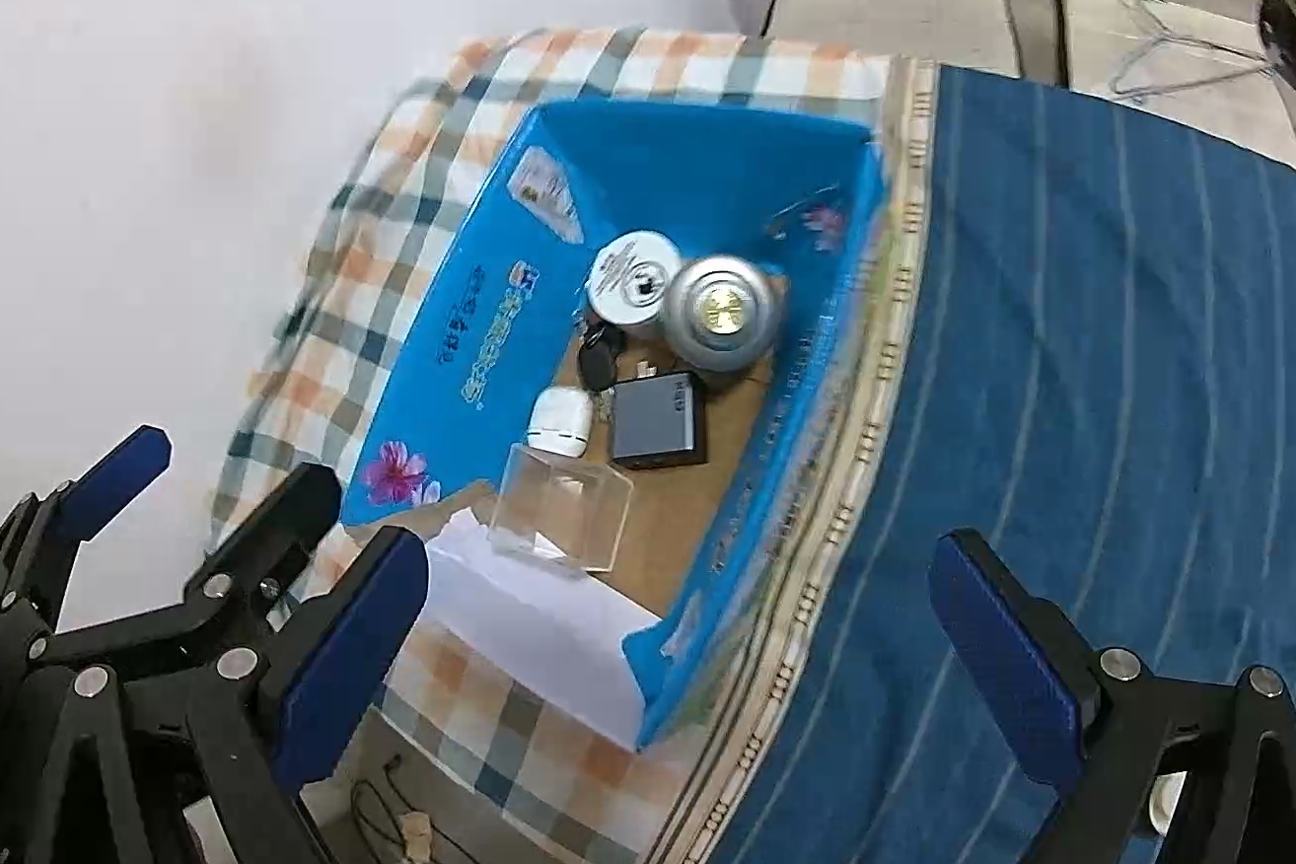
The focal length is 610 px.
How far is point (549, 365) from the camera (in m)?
0.438
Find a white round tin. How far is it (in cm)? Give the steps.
Location: (634, 283)
Edge pixels: (609, 323), (654, 230)
Apparent span = sqrt((654 - 609)**2 + (323 - 230)**2) = 103 px
Physical span ~ 6.7 cm
Distance from the camera = focal length * physical span / apparent span = 610 * 6.7 / 103 = 39.7 cm
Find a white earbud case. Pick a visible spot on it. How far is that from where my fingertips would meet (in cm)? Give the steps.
Where the fingertips would meet: at (677, 527), depth ~ 12.9 cm
White earbud case: at (560, 421), depth ~ 40.2 cm
Forward = object depth - fingertip depth = 40.2 - 12.9 = 27.3 cm
Right of the fingertips ~ -7.5 cm
Down from the fingertips ~ 0.5 cm
Total distance = sqrt(forward**2 + right**2 + down**2) = sqrt(27.3**2 + (-7.5)**2 + 0.5**2) = 28.3 cm
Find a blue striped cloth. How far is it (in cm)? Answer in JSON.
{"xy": [1125, 380], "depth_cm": 29.0}
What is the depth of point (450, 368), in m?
0.387
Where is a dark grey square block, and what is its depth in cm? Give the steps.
Location: (659, 421)
Edge pixels: (607, 421), (705, 419)
Apparent span = sqrt((705 - 607)**2 + (421 - 419)**2) = 98 px
Physical span ~ 6.3 cm
Distance from the camera = focal length * physical span / apparent span = 610 * 6.3 / 98 = 39.2 cm
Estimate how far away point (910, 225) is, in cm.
37.5
